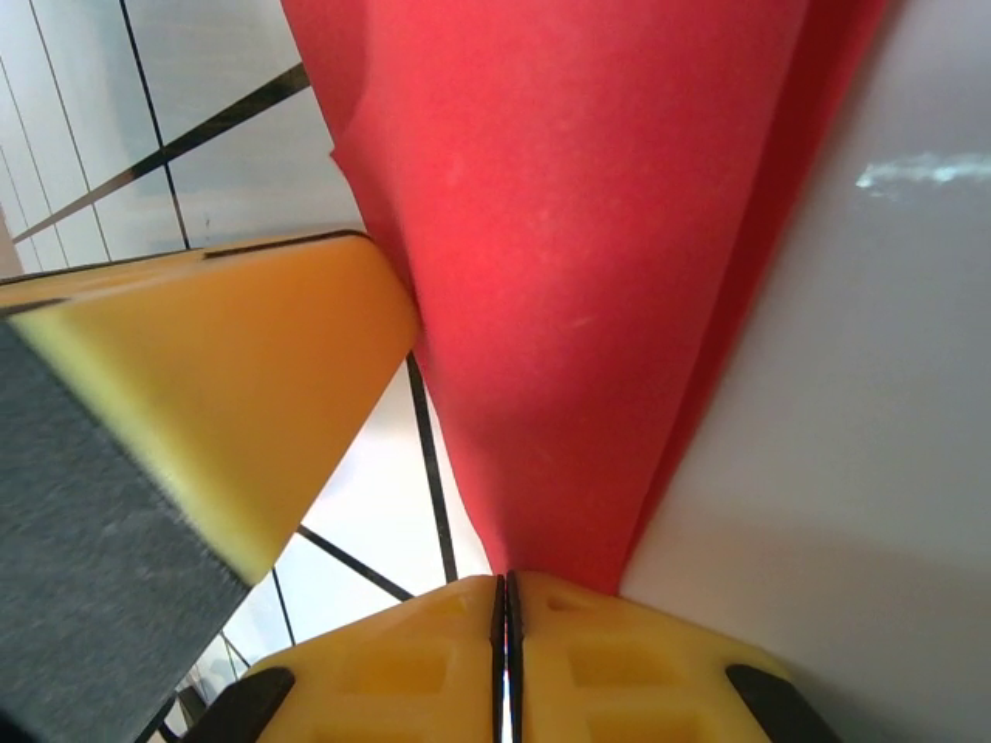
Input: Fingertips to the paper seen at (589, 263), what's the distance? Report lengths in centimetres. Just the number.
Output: 5.6
